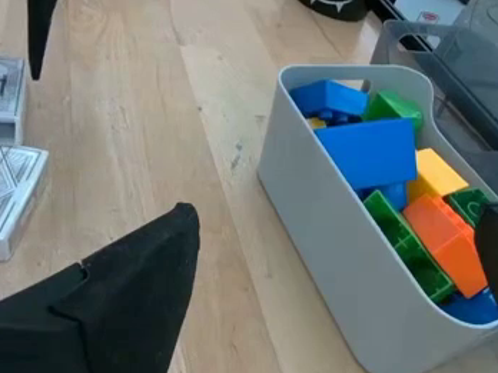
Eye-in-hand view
(1) Is the gripper to the left of the grey bin at (361, 262) in the image? (yes/no)
Solution: yes
(2) Along the gripper's own up/down axis, how far is the grey bin at (361, 262) from the gripper's pointing line? (in cm) Reply in plain English.
Solution: In end-effector coordinates, the vertical delta from the gripper's pointing axis to the grey bin at (361, 262) is 8.5 centimetres down.
(3) What's the approach-axis offset to the grey bin at (361, 262) from the fingertips? (in cm) Reply in plain English.
Solution: Projected onto the approach axis, the distance from the fingertips to the grey bin at (361, 262) comes to 10.6 centimetres.
